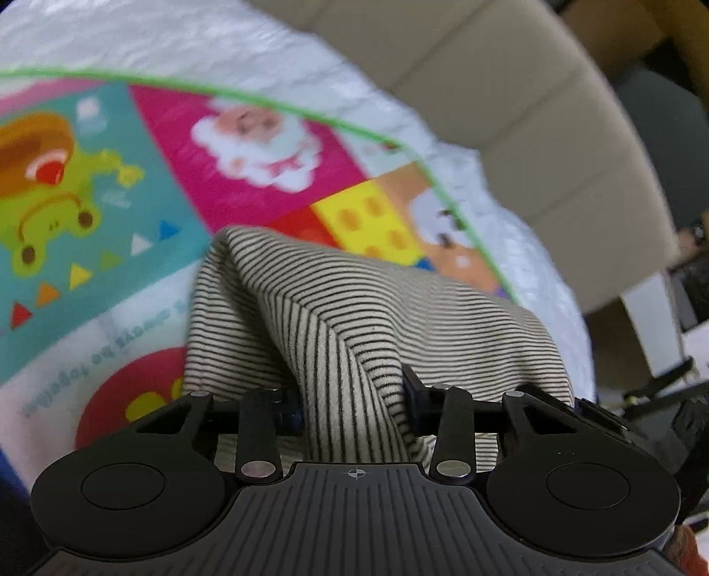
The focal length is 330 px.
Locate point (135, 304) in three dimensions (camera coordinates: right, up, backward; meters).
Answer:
(-0.124, -0.007, -0.155)

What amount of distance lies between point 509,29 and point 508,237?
36.6cm

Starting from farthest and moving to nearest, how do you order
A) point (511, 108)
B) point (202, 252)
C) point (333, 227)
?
point (511, 108) > point (333, 227) > point (202, 252)

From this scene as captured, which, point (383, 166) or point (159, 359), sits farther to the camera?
point (383, 166)

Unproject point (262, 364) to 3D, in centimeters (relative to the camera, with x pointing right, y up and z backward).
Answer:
(-4.6, -3.5, -15.3)

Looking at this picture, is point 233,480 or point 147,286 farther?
point 147,286

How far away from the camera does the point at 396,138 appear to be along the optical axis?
436 millimetres

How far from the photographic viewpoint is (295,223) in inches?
9.95

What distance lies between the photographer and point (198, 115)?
23.3cm

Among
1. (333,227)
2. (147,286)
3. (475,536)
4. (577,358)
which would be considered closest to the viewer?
(475,536)

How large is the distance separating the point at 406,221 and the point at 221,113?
21.7 centimetres

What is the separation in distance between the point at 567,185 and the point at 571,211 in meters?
0.06

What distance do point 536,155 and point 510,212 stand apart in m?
0.13

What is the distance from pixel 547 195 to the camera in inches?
21.48

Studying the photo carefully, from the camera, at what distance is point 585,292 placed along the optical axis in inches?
26.50

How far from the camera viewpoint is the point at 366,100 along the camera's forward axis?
43.8cm

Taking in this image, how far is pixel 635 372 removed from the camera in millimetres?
982

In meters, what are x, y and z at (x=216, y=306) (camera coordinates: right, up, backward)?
(-0.073, -0.007, -0.162)

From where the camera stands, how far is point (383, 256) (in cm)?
30.2

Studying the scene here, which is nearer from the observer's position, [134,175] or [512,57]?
[134,175]

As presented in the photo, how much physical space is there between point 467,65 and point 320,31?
0.25m

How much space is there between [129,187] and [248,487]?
0.683 feet

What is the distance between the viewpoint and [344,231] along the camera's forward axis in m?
0.28
